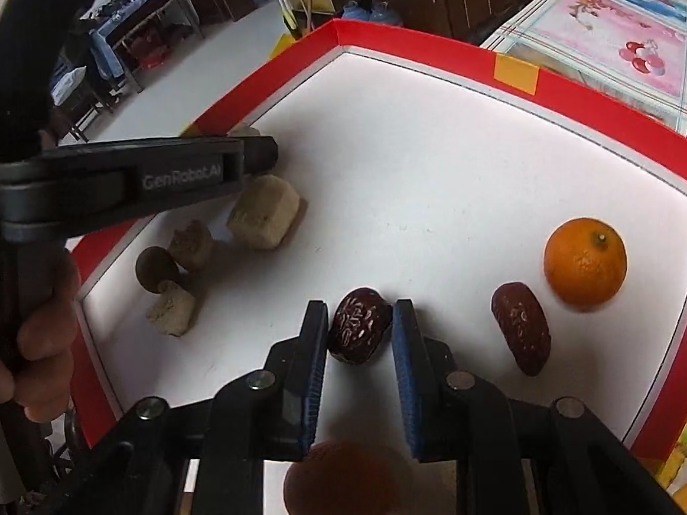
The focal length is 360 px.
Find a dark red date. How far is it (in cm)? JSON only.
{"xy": [360, 326], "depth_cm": 11.4}
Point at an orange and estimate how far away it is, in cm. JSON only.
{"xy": [586, 263], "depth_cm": 10.0}
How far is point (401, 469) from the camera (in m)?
0.10
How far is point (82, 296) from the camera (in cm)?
18.1
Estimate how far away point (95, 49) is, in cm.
232.6
